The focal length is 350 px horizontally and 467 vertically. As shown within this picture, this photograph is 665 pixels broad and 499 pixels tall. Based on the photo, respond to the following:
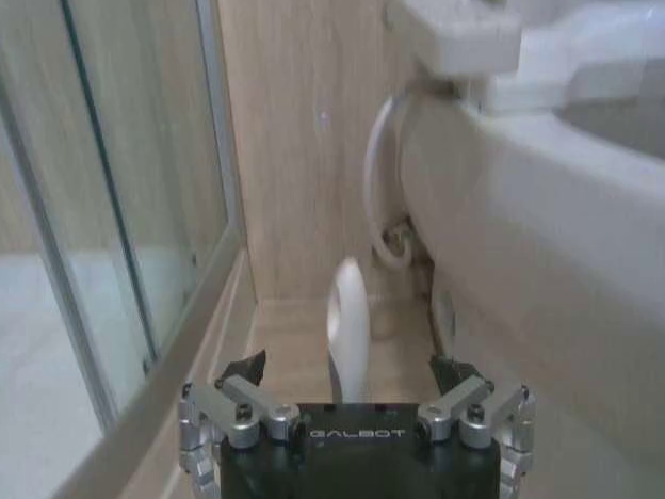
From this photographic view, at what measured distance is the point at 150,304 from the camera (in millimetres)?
488

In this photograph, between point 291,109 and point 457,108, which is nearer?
point 457,108

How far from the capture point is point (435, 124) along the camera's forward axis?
44.7 cm

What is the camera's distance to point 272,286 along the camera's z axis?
770 mm

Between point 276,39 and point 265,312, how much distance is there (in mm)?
408

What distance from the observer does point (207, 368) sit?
1.969 ft

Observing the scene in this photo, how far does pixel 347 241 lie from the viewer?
752 millimetres

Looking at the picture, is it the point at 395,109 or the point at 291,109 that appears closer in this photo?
the point at 395,109

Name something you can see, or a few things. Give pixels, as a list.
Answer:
- toilet brush (347,330)

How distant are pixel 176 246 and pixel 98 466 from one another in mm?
291

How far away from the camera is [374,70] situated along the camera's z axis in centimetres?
66.0

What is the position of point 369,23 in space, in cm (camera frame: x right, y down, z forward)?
(6.8, -31.5, 64.5)

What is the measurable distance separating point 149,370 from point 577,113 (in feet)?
1.847

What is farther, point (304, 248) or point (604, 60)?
point (304, 248)

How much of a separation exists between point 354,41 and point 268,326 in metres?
0.450

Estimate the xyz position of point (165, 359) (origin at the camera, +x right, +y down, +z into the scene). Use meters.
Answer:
(-0.240, 0.119, 0.493)

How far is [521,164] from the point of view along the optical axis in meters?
0.288

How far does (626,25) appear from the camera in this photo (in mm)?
349
